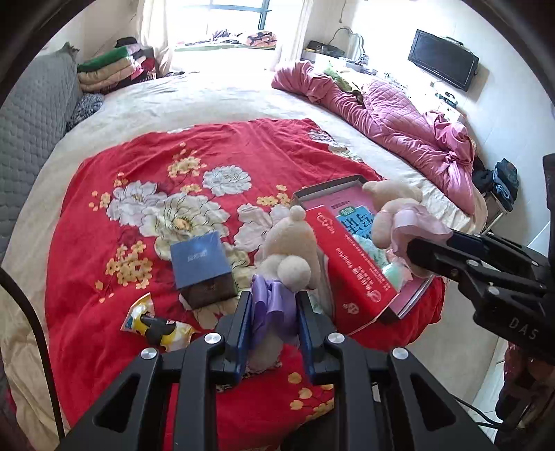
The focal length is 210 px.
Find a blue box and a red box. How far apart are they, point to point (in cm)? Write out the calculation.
Blue box: pixel (203, 276), depth ≈ 25.2 cm
Red box: pixel (361, 290), depth ≈ 24.5 cm
Offset in the image plane ≈ 19.7 cm
Depth offset = 25.2 - 24.5 = 0.7 cm
Distance = √(offset in the image plane² + depth offset²) = √(19.7² + 0.7²) = 19.7 cm
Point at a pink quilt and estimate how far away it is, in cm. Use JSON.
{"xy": [438, 147], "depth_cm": 72.3}
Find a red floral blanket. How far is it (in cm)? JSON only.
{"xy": [153, 191], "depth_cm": 40.9}
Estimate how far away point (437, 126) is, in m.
0.679
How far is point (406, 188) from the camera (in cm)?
16.1
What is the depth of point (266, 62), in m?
2.163
